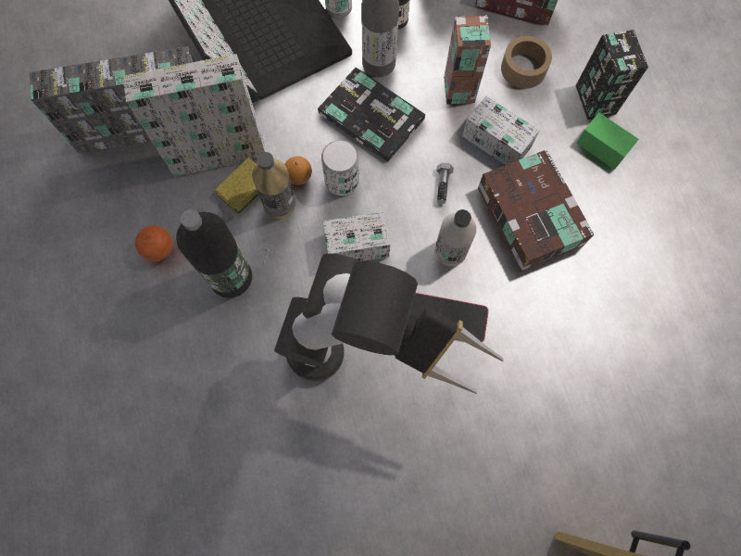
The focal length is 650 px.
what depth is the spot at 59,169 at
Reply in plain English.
The spot at 59,169 sits about 138 cm away.
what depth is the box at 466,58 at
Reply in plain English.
The box at 466,58 sits about 127 cm away.
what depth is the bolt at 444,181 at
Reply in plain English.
The bolt at 444,181 sits about 135 cm away.
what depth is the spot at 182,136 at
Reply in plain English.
The spot at 182,136 sits about 124 cm away.
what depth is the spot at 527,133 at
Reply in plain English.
The spot at 527,133 sits about 132 cm away.
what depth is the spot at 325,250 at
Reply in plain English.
The spot at 325,250 sits about 133 cm away.
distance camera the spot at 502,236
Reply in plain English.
The depth is 134 cm.
